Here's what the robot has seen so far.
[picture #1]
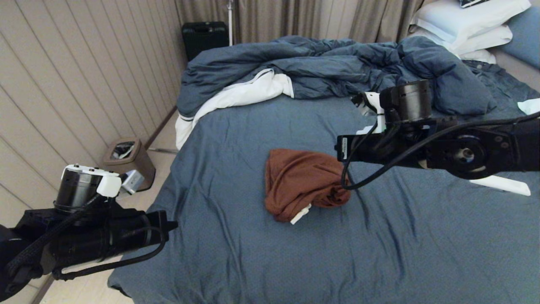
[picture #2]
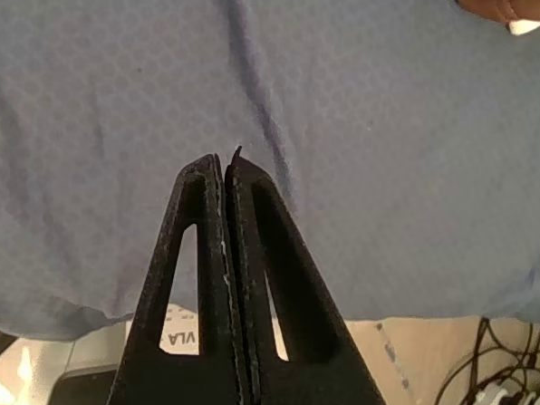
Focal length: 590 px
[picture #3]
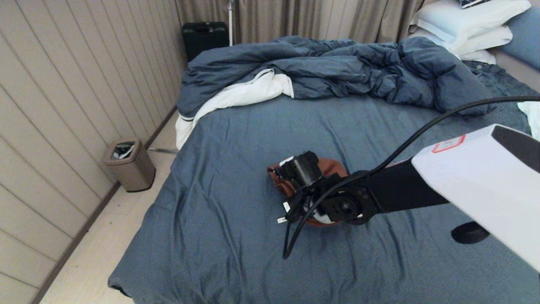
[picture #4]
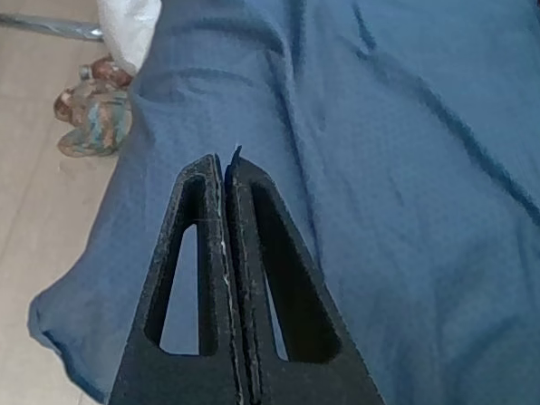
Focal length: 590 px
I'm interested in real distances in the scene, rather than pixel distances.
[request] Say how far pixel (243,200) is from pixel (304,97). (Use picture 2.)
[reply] That's roughly 20.9 centimetres.
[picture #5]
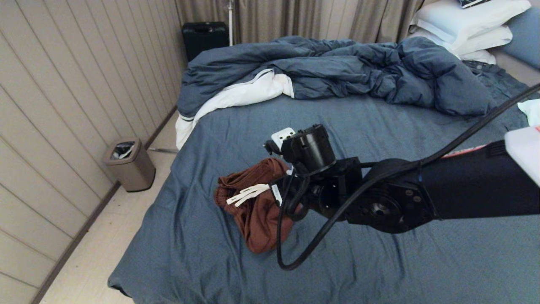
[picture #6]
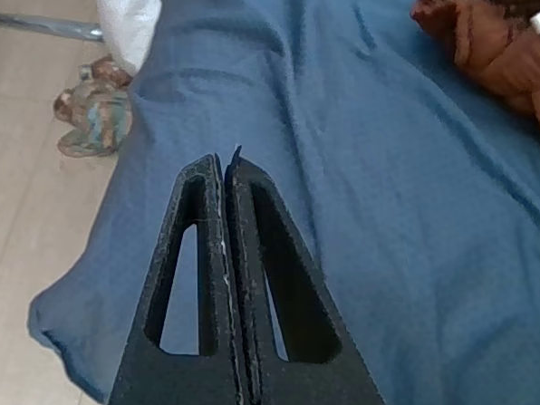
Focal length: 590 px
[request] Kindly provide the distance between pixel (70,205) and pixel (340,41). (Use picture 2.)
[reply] 16.1 centimetres
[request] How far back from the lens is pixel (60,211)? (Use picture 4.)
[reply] Around 102.5 centimetres.
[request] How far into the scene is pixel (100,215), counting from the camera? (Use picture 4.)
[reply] 41.6 centimetres from the camera.
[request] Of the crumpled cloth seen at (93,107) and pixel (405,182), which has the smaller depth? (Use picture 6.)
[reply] Pixel (405,182) is closest.
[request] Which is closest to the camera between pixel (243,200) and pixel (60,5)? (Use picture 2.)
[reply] Pixel (243,200) is closer.
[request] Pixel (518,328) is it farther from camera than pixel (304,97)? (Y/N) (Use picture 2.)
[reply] Y
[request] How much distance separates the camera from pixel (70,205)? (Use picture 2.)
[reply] About 24.0 centimetres.
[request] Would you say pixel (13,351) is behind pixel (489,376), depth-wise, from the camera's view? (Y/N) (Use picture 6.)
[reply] Y
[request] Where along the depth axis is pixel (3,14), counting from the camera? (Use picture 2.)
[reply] About 20.7 centimetres from the camera.
